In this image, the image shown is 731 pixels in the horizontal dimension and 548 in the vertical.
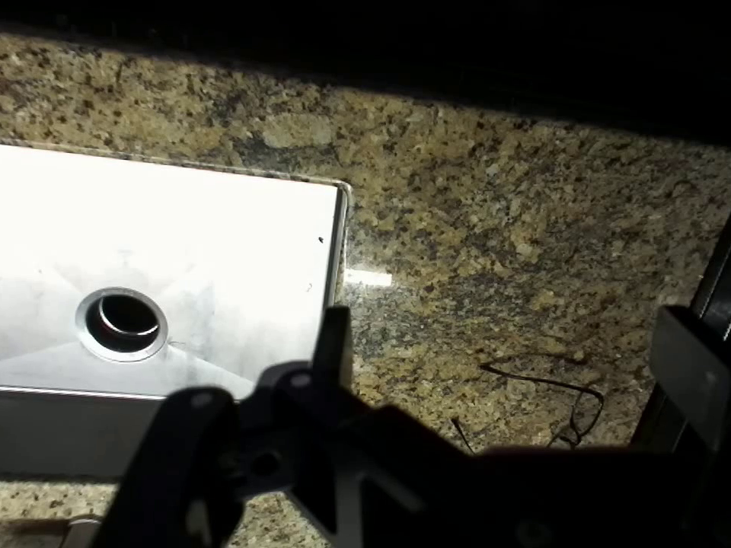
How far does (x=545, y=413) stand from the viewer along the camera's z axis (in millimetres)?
681

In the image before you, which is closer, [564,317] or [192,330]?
[564,317]

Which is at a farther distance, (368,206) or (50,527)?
(50,527)

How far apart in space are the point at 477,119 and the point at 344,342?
1.355ft

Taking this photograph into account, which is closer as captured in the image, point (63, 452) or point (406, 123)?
point (406, 123)

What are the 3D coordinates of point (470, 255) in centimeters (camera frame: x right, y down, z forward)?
(10.8, -1.9, 56.5)

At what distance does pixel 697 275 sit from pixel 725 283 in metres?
0.031

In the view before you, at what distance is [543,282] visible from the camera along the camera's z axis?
1.940 feet

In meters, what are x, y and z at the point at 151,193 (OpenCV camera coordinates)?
(-0.230, -0.087, 0.622)

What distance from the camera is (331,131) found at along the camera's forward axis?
495 mm

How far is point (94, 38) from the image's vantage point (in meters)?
0.448

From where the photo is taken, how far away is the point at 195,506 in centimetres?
8.4

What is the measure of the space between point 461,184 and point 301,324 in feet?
0.951

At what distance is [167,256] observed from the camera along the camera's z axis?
0.659m

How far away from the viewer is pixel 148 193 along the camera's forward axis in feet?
2.039

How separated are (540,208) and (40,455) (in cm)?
60.9

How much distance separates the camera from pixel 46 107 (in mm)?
470

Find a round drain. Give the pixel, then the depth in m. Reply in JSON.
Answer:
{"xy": [122, 345], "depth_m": 0.722}
